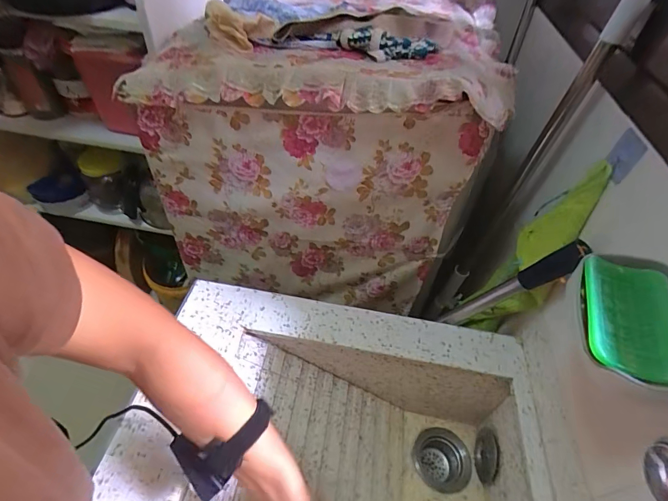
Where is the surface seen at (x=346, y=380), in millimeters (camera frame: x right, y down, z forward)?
(23, 240, 681)

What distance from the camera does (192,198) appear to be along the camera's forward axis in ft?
2.223

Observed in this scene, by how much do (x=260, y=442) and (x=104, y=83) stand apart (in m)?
0.837

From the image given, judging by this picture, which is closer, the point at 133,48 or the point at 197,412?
the point at 197,412

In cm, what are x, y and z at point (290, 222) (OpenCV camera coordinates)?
(-8.2, -5.2, 68.6)

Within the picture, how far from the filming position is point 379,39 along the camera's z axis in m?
0.533

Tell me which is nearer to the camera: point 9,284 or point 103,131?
point 9,284

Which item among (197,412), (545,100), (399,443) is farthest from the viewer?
(545,100)

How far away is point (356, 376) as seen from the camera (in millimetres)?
663

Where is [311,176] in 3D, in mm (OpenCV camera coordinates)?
(-36, -122, 598)

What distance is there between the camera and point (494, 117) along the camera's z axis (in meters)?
0.479

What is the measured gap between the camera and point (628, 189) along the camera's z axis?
0.450 m

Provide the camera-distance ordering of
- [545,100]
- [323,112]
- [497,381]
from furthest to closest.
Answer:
[545,100], [497,381], [323,112]

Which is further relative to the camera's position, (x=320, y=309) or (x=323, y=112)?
(x=320, y=309)

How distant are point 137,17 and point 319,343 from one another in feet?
2.251

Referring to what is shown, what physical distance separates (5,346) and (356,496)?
53.8cm

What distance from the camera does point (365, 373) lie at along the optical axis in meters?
0.649

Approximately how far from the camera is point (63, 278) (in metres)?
0.252

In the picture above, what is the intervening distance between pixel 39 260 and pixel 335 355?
0.465m

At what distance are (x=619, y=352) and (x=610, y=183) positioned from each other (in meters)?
0.271

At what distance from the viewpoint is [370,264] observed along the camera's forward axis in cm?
73.9

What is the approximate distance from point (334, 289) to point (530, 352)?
392 millimetres

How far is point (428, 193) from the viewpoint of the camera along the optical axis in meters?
0.595
